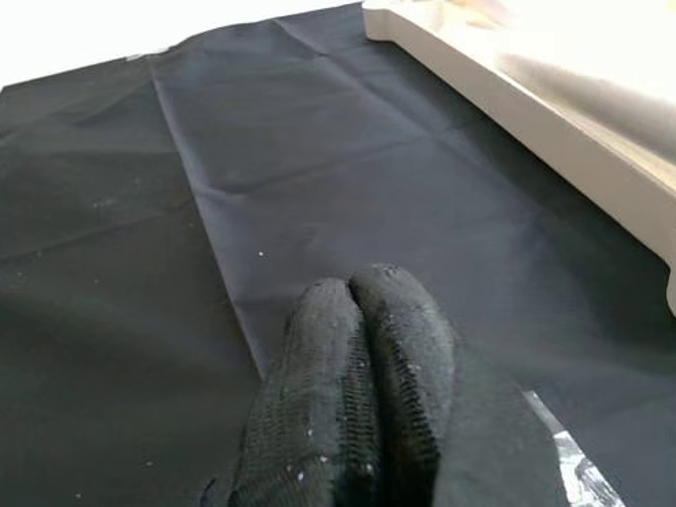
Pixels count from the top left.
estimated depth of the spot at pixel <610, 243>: 258 millimetres
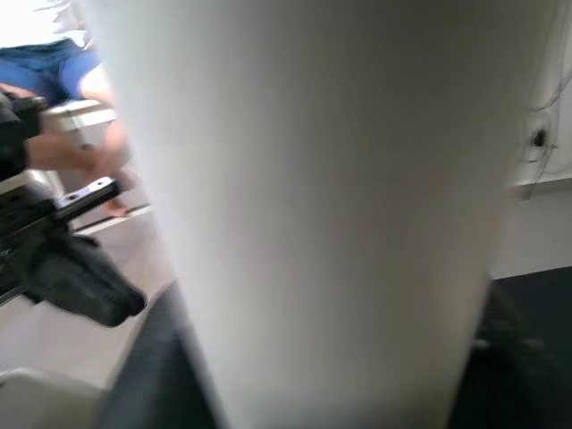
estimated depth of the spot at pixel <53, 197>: 205 millimetres
